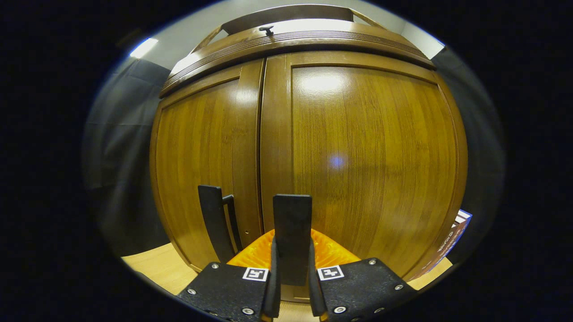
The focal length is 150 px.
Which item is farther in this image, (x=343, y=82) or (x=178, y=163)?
(x=178, y=163)

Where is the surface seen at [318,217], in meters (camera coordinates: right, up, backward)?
(0.032, -0.063, -0.140)

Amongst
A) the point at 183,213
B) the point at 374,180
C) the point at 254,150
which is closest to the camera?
the point at 374,180

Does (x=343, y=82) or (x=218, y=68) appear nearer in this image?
(x=343, y=82)

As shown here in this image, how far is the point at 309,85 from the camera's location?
13.8 centimetres

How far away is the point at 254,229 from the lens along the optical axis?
0.501 feet

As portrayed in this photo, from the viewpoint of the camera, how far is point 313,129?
13.9 centimetres

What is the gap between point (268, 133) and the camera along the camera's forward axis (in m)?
0.150

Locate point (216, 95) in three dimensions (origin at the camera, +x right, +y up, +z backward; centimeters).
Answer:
(-10.5, 11.4, -16.8)

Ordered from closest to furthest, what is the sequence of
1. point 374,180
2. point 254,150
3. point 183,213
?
point 374,180, point 254,150, point 183,213

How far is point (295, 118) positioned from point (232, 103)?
0.296ft

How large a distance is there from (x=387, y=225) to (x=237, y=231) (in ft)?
0.597

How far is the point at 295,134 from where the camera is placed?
14.4 cm

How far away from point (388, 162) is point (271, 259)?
0.146m

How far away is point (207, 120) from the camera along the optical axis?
17.3 cm

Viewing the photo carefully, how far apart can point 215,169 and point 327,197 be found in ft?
0.468

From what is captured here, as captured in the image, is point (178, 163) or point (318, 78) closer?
point (318, 78)

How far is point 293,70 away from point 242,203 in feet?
0.637

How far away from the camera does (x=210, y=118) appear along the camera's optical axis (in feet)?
0.563

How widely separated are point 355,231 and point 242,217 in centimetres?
13.4

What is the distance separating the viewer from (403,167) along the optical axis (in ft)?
0.378

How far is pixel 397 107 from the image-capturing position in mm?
112

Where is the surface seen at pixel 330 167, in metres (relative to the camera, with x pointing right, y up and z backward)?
(0.042, -0.004, -0.136)
